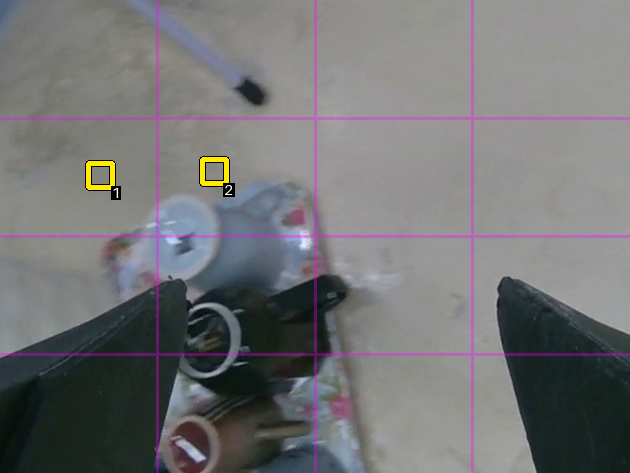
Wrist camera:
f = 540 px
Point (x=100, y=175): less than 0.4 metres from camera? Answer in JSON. {"estimate": false}
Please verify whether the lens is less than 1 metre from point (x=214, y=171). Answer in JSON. {"estimate": true}
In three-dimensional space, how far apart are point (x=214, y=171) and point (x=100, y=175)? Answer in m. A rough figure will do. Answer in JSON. {"estimate_m": 0.13}
